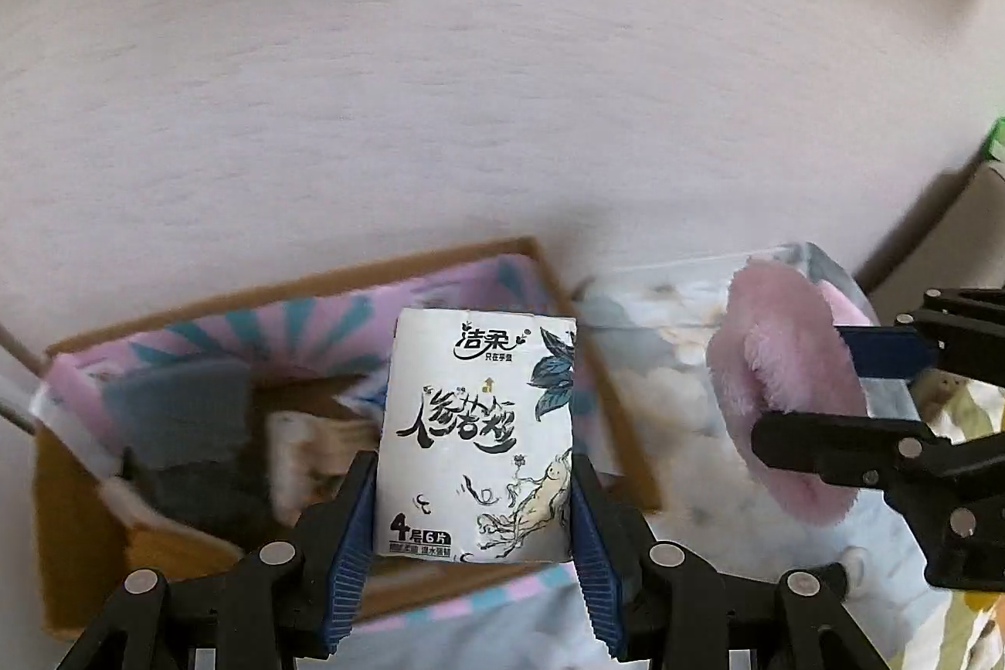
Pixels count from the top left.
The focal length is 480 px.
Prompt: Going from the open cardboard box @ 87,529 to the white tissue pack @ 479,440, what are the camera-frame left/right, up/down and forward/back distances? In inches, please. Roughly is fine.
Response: 10 inches right, 3 inches up, 4 inches back

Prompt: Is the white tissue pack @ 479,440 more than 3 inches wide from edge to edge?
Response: no

